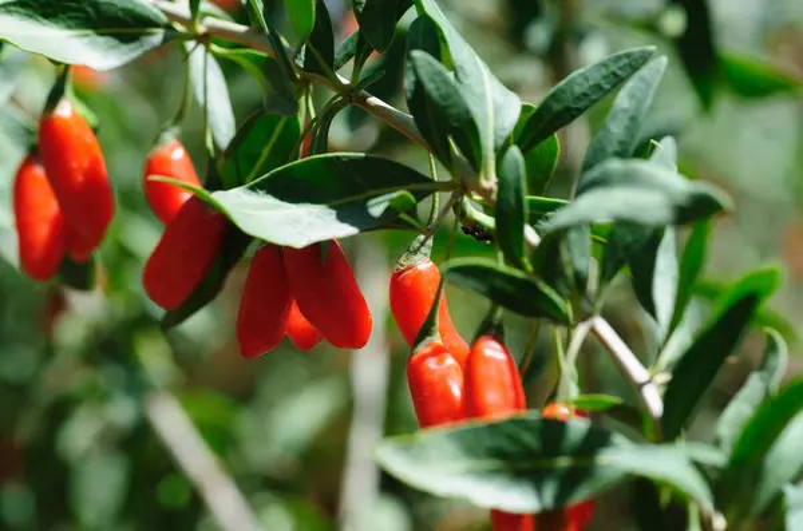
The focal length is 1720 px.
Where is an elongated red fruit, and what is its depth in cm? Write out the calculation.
Pixel: (76, 171)
Opposite edges: (56, 104), (99, 242)
Size in pixels = √((99 − 56)² + (242 − 104)²) = 145 px
Physical size ≈ 2.1 cm
Distance = focal length × physical size ÷ size in pixels = 1720 × 2.1 ÷ 145 = 24.9 cm
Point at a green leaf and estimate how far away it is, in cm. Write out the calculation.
Pixel: (531, 462)
Opposite edges: (376, 456), (700, 475)
Size in pixels = √((700 − 376)² + (475 − 456)²) = 325 px
Physical size ≈ 3.7 cm
Distance = focal length × physical size ÷ size in pixels = 1720 × 3.7 ÷ 325 = 19.6 cm
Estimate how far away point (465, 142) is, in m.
0.21
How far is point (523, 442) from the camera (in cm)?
19.5
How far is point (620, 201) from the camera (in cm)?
18.8
